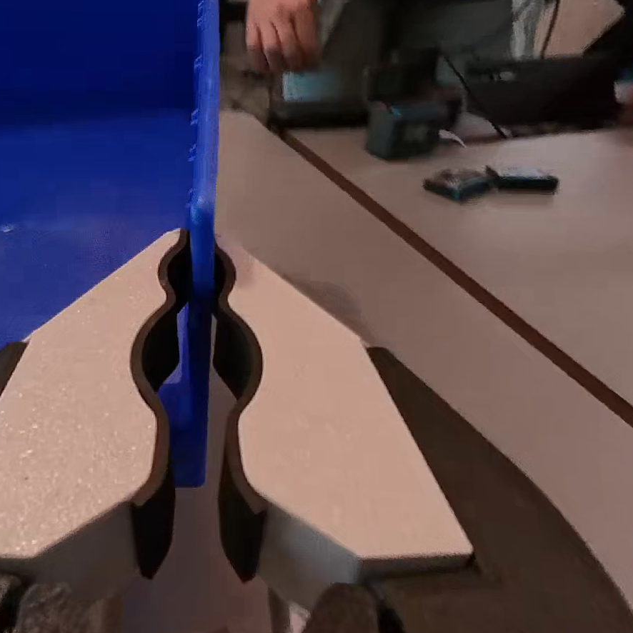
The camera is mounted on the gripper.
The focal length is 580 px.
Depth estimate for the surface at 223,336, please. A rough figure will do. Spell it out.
eleven centimetres

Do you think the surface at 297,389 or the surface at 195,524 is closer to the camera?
the surface at 297,389

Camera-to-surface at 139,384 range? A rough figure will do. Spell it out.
eight centimetres

